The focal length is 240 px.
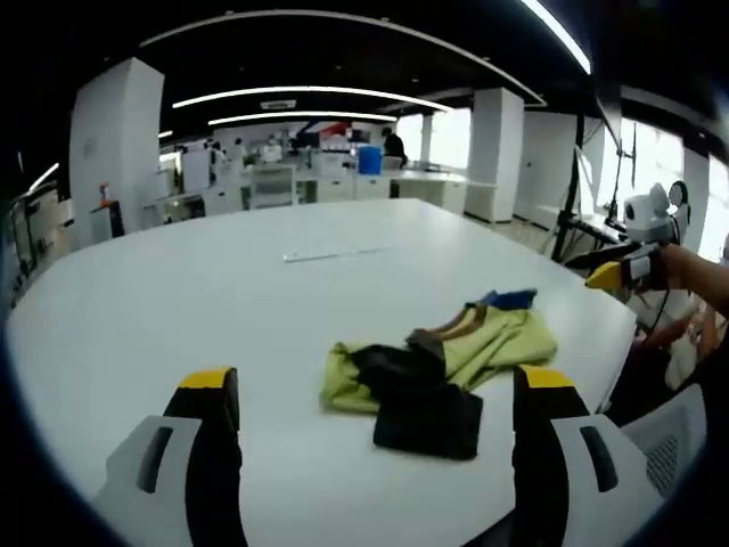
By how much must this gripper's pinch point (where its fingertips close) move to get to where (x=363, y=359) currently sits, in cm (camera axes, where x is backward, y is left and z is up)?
(-12.1, 0.9, -4.6)

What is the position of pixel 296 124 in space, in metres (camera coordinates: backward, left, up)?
(-5.405, 2.082, 3.858)

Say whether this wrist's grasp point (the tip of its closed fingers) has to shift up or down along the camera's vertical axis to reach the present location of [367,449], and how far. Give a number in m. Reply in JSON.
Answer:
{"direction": "down", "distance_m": 0.121}

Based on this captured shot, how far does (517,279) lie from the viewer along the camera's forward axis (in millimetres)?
501

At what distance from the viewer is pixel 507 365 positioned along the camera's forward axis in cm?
26.6

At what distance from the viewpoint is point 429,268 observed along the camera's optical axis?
0.532 meters

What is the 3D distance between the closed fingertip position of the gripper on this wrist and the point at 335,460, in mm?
138

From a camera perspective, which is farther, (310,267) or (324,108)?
(324,108)

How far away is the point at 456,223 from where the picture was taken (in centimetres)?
88.5

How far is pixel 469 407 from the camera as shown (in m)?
0.214

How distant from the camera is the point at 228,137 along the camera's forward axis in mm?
4856

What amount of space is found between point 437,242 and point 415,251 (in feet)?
0.360

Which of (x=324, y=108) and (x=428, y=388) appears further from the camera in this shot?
(x=324, y=108)

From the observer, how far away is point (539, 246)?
3002mm

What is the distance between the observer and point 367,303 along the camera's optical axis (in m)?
0.404

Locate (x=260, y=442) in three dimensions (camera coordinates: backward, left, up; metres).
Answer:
(-0.173, 0.113, -0.171)

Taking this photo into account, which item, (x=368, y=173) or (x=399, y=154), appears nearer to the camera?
(x=368, y=173)

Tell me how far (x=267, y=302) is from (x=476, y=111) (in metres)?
4.962

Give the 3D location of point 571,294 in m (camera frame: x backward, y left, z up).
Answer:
(-0.440, -0.477, -0.062)

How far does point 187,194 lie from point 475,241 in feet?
7.985

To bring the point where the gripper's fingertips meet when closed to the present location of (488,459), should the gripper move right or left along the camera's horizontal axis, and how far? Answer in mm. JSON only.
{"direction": "right", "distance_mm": 114}

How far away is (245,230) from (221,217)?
0.311 metres

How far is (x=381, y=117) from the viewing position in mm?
5810

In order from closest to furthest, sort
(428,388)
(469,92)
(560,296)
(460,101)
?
(428,388), (560,296), (469,92), (460,101)

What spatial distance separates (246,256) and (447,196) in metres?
2.912

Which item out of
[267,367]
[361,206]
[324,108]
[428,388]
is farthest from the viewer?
[324,108]

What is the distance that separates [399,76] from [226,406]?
5.305m
